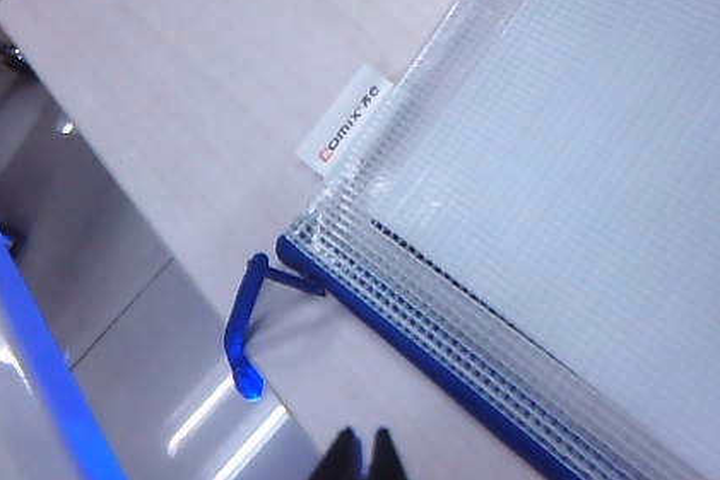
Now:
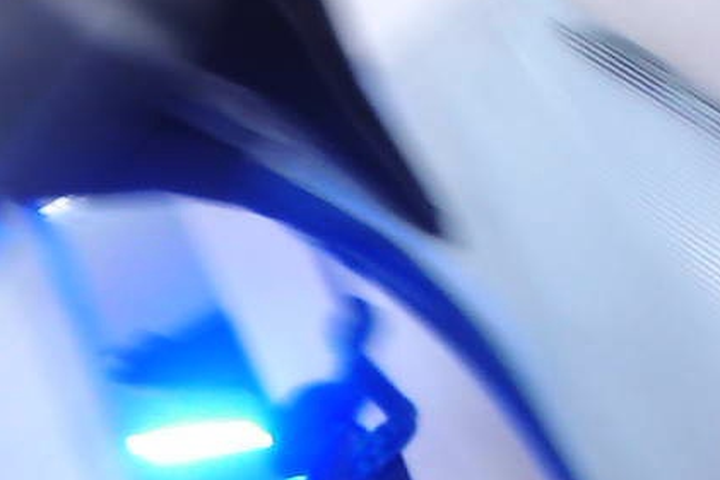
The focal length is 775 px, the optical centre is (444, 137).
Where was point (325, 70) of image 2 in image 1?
moved
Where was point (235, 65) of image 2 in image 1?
moved
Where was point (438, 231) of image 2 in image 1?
moved
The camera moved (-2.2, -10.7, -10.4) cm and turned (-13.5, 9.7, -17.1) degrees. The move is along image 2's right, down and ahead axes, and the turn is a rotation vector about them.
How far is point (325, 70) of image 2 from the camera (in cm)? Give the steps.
Same point in image 1: it moved, so can't triangulate
Estimated depth ≈ 15.7 cm
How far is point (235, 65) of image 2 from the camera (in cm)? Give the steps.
Same point in image 1: it moved, so can't triangulate
Estimated depth ≈ 15.3 cm
